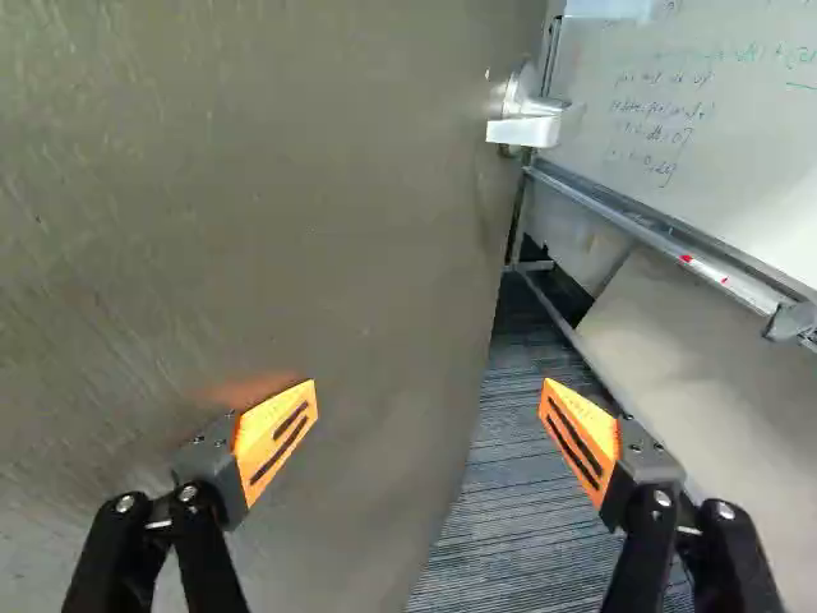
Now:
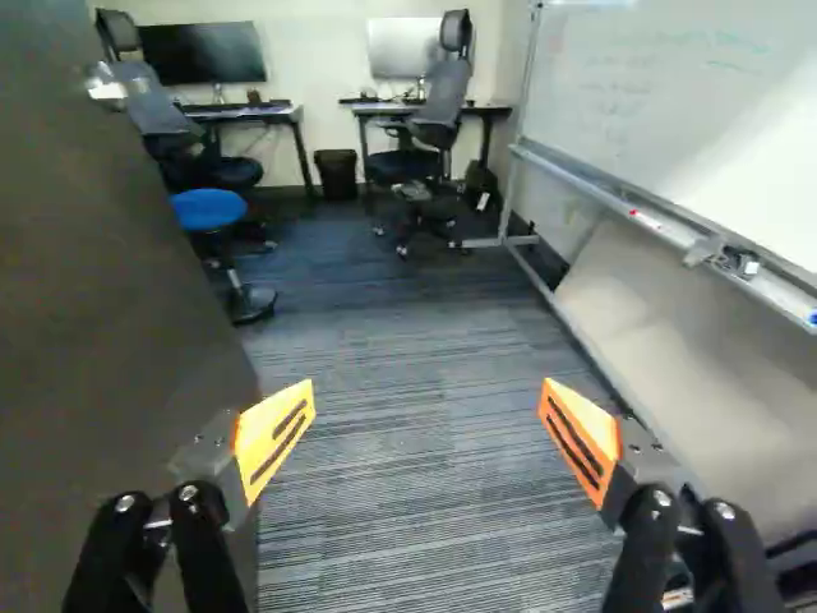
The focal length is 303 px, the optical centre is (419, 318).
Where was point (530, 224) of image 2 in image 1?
[543, 247]
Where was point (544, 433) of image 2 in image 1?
[575, 513]
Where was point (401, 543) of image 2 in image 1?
out of view
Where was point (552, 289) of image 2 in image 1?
[572, 324]
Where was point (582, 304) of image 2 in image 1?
[610, 347]
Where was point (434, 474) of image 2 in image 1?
[445, 572]
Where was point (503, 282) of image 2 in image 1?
[517, 315]
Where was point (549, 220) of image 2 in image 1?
[566, 245]
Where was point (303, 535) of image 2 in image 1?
out of view
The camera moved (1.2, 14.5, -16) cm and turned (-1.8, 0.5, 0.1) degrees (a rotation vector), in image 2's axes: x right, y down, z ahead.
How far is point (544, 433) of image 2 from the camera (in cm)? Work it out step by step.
Match in image 1: (575, 513)
Lens distortion: small
Without the rotation = (575, 513) rotated by (1.8, -0.5, -0.1) degrees = (569, 499)
Parallax in y = 499 - 433 = 66 px
Pixels from centre = 499 - 318 = 181 px
Depth = (focal length * move down - pixels from centre * move ahead) / parallax = (303 * 14.5 - 181 * (-16)) / 66 = (4393.5 - (-2896)) / 66 = 7289.5 / 66 = 110.4 cm
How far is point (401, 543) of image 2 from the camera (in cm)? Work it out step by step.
Match in image 1: out of view, so can't triangulate
Depth by eye ≈ 83.3 cm
